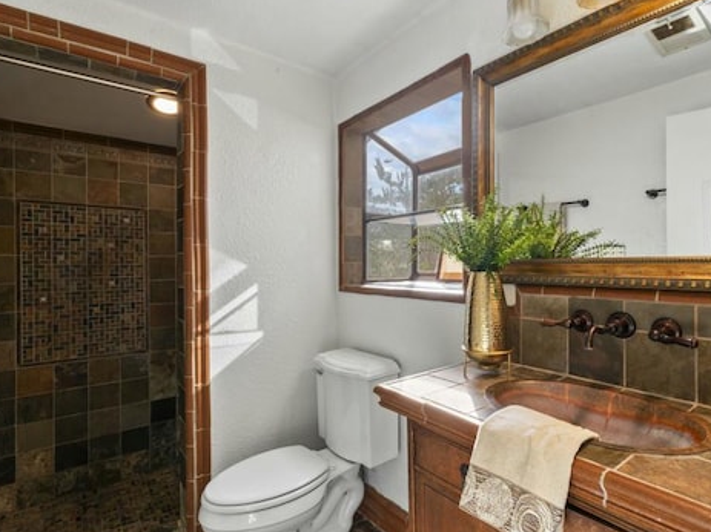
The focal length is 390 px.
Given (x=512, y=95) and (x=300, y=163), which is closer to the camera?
(x=512, y=95)

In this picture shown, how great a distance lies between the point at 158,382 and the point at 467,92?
9.09 feet

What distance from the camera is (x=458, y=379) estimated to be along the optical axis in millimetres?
1089

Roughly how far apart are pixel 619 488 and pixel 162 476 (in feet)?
8.94

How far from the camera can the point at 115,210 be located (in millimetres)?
2797

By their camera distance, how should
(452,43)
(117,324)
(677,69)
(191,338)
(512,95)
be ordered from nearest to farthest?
(677,69), (512,95), (452,43), (191,338), (117,324)

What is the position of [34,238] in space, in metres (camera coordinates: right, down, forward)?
(-1.88, -0.17, 2.55)

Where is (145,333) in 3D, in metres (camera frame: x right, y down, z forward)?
(-1.42, 0.46, 2.89)

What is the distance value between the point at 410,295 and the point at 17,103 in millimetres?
2345

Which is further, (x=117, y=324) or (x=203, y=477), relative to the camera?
(x=117, y=324)

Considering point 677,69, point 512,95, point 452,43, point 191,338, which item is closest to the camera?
point 677,69

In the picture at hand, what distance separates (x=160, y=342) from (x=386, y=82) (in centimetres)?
233

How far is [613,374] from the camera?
980 mm

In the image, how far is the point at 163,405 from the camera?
296 centimetres

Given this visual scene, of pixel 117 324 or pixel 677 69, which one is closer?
pixel 677 69

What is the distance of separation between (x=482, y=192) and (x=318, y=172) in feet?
3.46

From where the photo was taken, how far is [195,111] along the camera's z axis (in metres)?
1.79

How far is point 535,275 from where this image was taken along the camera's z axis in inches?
45.6

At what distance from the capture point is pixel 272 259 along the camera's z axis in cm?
200

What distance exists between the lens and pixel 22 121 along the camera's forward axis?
99.4 inches

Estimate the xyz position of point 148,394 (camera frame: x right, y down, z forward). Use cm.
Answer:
(-141, 89, 292)

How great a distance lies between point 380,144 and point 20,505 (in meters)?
2.69

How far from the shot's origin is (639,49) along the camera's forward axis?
94cm
